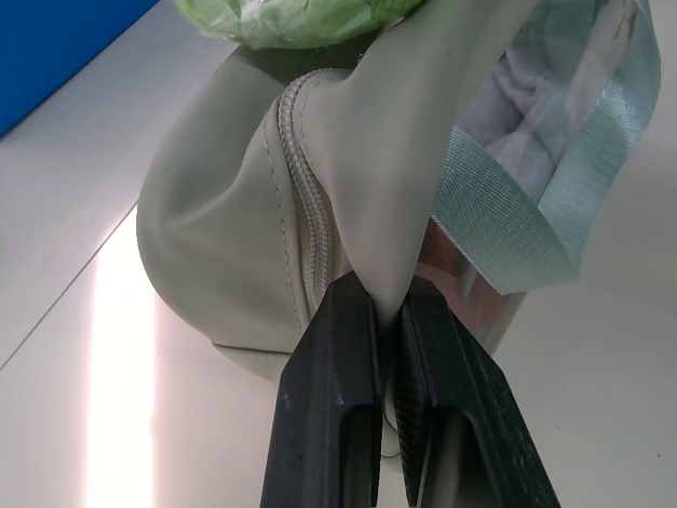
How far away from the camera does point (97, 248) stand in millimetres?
284

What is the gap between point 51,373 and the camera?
240 mm

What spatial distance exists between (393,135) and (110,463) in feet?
0.704

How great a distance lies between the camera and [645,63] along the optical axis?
0.525ft

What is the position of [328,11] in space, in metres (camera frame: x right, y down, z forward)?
(-0.002, -0.051, 0.089)

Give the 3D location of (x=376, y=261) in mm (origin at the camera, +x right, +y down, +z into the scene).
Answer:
(7, 1, 80)

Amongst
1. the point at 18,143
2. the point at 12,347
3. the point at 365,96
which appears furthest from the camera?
the point at 18,143

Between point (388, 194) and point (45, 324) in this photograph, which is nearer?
point (388, 194)

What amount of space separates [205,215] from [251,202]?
0.050 feet

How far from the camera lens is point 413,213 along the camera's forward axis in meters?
0.078

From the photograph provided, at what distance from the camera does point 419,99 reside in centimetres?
8.0

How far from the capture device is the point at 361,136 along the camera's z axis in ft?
0.268

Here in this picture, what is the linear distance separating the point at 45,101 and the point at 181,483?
38.6cm

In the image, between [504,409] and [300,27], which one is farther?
[300,27]

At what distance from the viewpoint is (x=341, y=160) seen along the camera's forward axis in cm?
8.3

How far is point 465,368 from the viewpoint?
0.216ft

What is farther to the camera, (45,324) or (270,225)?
(45,324)

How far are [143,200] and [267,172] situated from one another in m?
0.046

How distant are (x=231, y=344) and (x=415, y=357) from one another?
0.335 feet

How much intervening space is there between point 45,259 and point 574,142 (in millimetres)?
323

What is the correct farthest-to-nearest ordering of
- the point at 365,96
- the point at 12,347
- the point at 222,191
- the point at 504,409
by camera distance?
the point at 12,347
the point at 222,191
the point at 365,96
the point at 504,409

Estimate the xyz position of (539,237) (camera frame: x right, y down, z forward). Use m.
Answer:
(0.058, -0.005, 0.122)

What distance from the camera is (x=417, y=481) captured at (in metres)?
0.069
